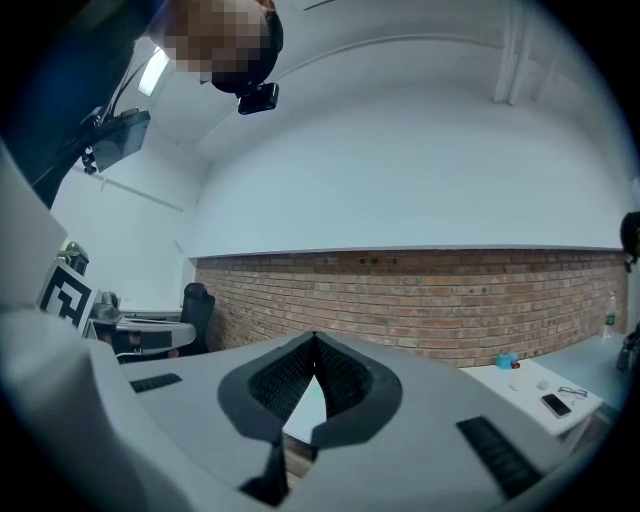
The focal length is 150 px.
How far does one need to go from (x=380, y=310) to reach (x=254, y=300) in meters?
1.012

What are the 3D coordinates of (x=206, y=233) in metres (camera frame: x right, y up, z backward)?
(-1.345, 0.324, -1.596)

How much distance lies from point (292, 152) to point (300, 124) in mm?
414

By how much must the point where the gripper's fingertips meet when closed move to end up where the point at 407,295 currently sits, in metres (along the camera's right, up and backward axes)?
(0.516, -0.147, -0.659)

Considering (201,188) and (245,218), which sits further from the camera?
(201,188)

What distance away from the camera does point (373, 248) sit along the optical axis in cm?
78.2

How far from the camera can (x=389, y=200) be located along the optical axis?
0.760 meters

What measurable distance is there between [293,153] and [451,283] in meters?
1.508

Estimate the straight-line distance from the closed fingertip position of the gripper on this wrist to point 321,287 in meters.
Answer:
0.905

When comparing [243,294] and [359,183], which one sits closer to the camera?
[359,183]

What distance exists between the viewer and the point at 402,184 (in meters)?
0.740

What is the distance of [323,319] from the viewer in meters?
0.953

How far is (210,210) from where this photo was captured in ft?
5.464

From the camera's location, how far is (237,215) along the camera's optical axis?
4.383ft

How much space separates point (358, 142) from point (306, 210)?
2.084 ft

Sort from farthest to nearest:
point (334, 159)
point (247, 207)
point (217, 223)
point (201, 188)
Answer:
point (201, 188)
point (217, 223)
point (247, 207)
point (334, 159)

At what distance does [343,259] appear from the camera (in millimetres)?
970

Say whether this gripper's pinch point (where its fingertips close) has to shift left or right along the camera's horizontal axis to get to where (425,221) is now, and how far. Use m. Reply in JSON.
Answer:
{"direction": "right", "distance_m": 0.560}

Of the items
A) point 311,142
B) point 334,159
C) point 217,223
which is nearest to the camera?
point 334,159

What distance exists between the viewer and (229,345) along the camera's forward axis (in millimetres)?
1311

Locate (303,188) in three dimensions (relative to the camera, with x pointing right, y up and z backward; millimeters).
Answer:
(-97, 519, -1034)

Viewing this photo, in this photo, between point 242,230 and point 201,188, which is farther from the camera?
point 201,188

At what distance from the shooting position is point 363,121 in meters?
0.918

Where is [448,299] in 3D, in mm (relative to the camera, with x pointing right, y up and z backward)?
(719, -216, -660)

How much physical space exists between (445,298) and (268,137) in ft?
7.151

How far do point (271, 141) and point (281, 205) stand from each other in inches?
37.01

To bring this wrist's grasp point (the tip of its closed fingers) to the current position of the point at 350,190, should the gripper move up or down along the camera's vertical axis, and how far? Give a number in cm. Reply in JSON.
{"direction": "up", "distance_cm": 48.2}
